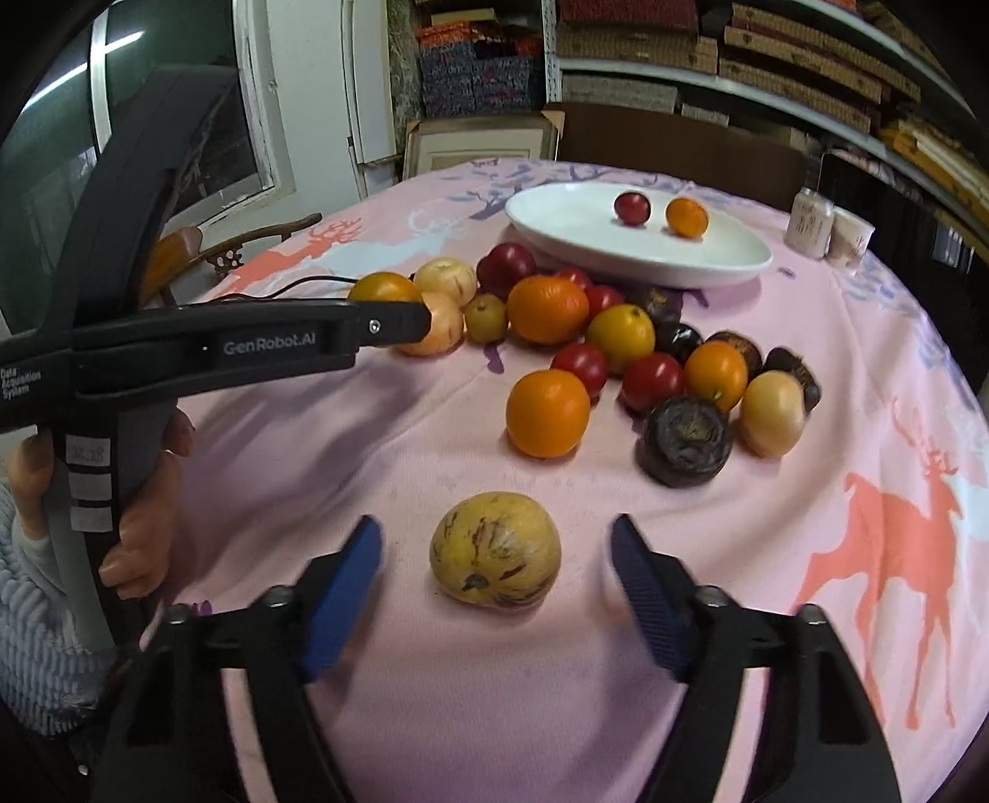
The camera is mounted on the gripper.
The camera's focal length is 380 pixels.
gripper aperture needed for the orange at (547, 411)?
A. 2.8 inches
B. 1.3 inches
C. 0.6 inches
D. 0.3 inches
B
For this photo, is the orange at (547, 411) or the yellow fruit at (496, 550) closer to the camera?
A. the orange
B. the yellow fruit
B
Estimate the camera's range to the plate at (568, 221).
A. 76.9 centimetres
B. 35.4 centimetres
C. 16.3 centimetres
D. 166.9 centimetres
B
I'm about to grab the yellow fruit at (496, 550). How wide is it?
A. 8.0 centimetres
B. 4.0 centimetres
B
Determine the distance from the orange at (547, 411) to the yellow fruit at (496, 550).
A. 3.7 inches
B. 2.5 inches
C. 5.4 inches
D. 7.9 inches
B
